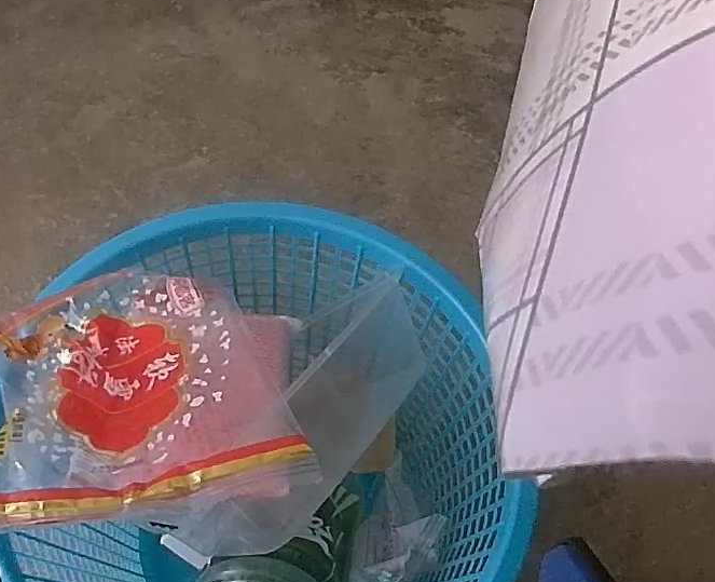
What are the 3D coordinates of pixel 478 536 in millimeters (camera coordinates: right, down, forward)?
(58, 110, 287)

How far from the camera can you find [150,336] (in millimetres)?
275

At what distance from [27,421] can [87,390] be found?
33 millimetres

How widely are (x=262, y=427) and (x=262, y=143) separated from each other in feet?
1.61

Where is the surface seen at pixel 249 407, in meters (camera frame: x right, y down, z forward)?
(-0.038, 0.041, 0.229)

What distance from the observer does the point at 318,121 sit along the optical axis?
27.17 inches

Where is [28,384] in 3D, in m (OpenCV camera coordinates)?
(-0.127, 0.035, 0.234)

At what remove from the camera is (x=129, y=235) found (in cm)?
32.2

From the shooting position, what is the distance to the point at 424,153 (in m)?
0.68

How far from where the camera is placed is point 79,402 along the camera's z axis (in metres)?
0.23

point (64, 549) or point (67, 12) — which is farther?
point (67, 12)

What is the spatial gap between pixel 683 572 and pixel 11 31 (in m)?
0.99

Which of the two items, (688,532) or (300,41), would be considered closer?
(688,532)

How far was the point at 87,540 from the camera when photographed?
0.33 meters

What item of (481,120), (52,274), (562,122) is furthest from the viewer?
(481,120)

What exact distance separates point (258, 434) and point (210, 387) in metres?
0.03

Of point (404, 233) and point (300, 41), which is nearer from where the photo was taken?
point (404, 233)

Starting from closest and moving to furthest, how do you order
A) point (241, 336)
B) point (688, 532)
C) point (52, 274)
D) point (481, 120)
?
point (241, 336)
point (688, 532)
point (52, 274)
point (481, 120)

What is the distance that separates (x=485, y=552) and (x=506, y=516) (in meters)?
0.02

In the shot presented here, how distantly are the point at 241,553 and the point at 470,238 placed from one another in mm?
426

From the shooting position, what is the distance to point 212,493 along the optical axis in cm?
20.6

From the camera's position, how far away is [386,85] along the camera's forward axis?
2.401 ft

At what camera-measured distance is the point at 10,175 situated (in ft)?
2.06
